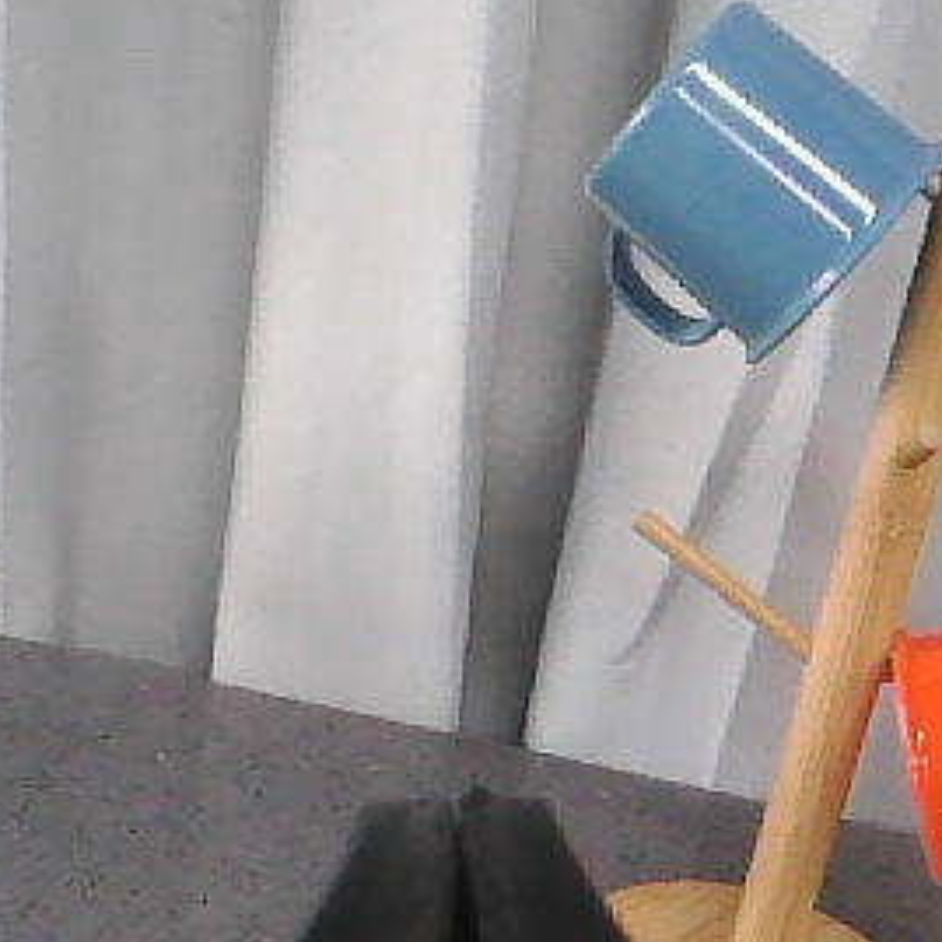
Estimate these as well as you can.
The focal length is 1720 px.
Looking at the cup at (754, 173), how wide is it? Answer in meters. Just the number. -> 0.066
